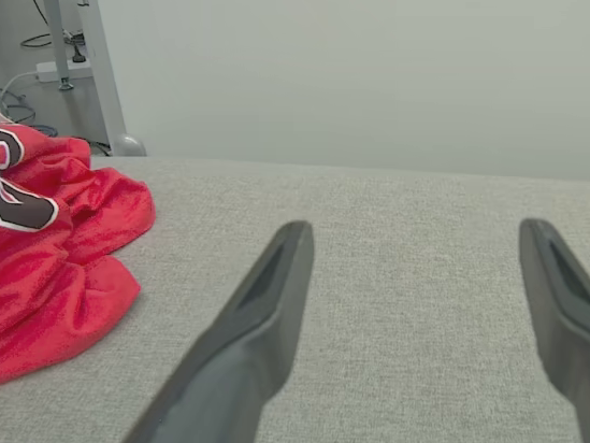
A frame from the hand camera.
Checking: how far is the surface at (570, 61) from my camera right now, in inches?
Roughly 22.8 inches.
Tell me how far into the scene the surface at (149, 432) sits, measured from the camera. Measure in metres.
The camera is 0.068 metres from the surface at (149, 432).
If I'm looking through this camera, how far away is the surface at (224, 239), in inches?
Its depth is about 15.0 inches.
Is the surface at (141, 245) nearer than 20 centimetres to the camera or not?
no
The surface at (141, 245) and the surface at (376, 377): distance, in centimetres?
Around 19.2 centimetres, point to point.
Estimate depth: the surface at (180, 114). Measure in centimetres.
76.6 centimetres from the camera.
